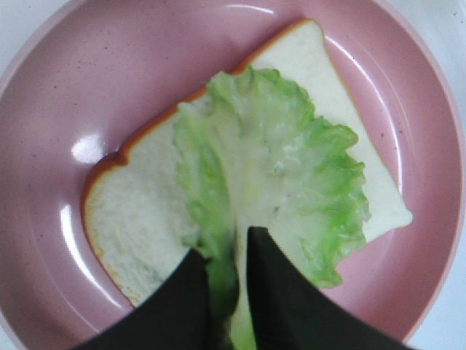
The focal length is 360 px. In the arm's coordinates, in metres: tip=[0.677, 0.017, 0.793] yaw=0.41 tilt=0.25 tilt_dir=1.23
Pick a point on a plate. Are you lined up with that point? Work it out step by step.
Plate: pixel (105, 65)
Where the gripper would land: (209, 202)
Offset right in the image ≈ -0.046 m
Offset up in the image ≈ 0.063 m
Image right, in the arm's axes = (cos(yaw), sin(yaw)) = (cos(0.41), sin(0.41)) = (0.917, 0.399)
Image up, in the arm's axes = (-sin(yaw), cos(yaw)) = (-0.399, 0.917)
Move = offset right × image right + offset up × image up = -0.046 × (0.917, 0.399) + 0.063 × (-0.399, 0.917) = (-0.067, 0.039) m
Target = tip + move = (0.677, 0.017) + (-0.067, 0.039) = (0.610, 0.056) m
Length of the move = √((-0.067)² + 0.039²) = 0.078 m
Lined up (within 0.02 m)? 0.078 ≥ 0.02, so no
